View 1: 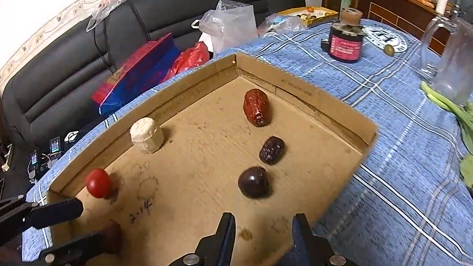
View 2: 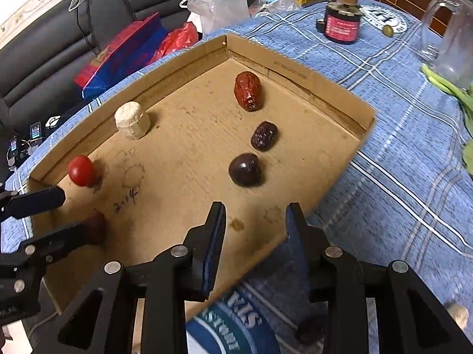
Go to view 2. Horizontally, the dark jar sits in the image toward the right.
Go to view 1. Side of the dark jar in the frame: right.
